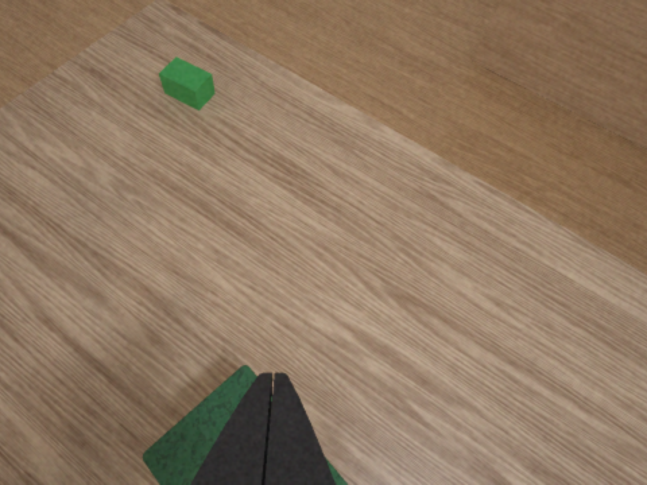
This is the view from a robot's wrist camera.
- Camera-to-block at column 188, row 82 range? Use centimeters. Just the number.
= 35.4
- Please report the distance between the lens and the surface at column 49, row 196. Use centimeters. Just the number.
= 32.2
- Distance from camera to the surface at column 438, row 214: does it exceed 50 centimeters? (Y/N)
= N
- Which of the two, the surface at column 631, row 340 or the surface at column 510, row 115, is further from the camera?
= surface at column 510, row 115
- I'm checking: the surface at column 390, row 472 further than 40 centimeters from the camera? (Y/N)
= N
